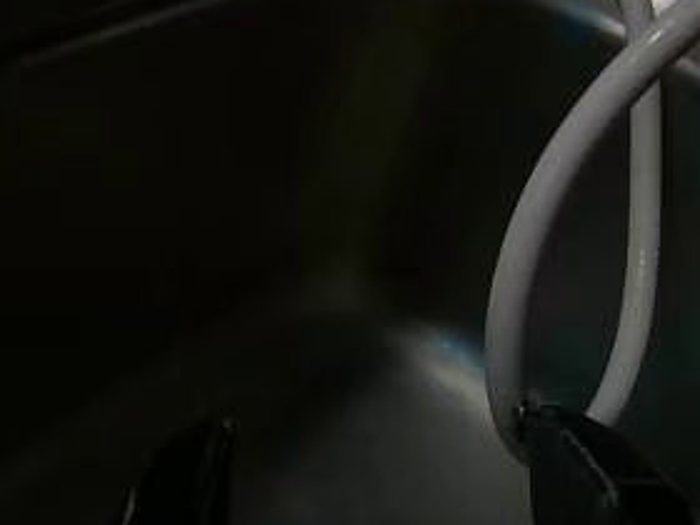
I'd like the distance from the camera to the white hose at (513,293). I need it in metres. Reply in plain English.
Estimated at 0.224m.
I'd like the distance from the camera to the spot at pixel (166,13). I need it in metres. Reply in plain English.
Estimated at 0.312m.
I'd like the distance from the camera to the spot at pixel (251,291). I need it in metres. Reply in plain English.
Estimated at 0.422m.
